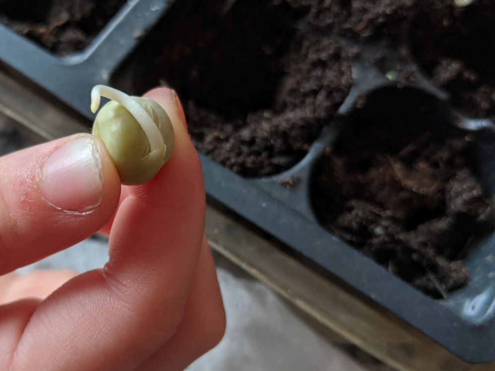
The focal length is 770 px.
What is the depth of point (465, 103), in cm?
12.4
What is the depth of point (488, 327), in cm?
11.0
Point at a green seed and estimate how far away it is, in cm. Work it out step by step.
Pixel: (133, 133)
Edges: (104, 86), (156, 172)
Apparent size = sqrt((156 - 104)^2 + (172 - 86)^2) = 100 px
Real size: about 1.1 cm
Depth = focal length * real size / apparent size = 770 * 1.1 / 100 = 8.5 cm
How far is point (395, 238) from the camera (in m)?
0.120
